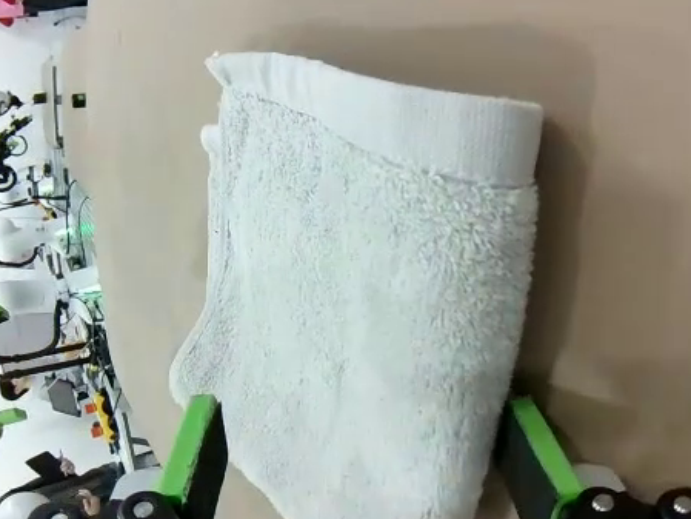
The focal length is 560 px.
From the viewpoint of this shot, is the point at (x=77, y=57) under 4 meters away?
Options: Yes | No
Yes
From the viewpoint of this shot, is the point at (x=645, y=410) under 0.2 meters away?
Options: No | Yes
Yes
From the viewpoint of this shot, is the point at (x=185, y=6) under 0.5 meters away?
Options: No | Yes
Yes
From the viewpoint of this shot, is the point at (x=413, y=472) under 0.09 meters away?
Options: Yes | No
No
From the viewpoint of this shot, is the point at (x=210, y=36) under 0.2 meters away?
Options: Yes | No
No
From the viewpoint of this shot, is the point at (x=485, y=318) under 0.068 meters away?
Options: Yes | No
No
